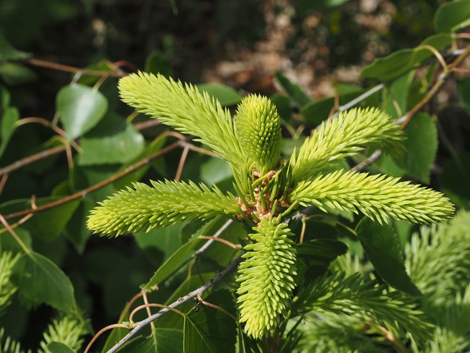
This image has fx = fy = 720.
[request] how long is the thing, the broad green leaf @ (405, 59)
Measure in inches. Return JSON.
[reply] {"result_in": 1.7}
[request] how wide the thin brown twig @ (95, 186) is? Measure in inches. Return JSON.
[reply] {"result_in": 0.1}
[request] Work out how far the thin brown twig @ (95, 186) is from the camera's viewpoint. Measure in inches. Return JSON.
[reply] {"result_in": 13.5}
